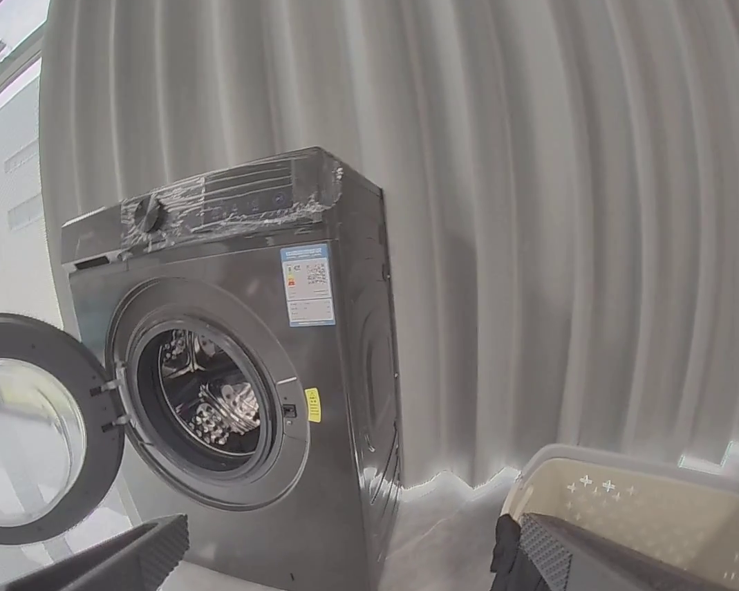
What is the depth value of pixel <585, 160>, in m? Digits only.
0.763
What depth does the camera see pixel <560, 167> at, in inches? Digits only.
30.4
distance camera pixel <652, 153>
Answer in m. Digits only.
0.713
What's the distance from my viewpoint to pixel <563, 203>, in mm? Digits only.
785
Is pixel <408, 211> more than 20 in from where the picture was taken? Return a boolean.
True
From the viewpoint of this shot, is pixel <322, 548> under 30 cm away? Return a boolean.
False
